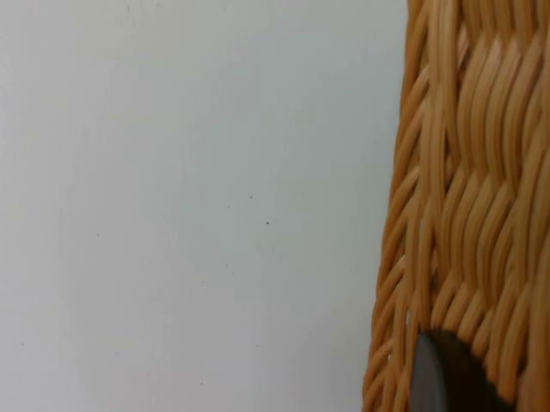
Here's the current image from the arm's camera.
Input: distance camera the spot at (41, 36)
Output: Close to 19.6cm.
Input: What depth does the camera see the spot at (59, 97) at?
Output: Roughly 20.2cm from the viewpoint.
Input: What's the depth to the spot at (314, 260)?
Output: Looks like 25.5cm.
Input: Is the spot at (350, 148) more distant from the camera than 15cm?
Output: Yes
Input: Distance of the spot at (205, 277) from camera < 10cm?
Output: No
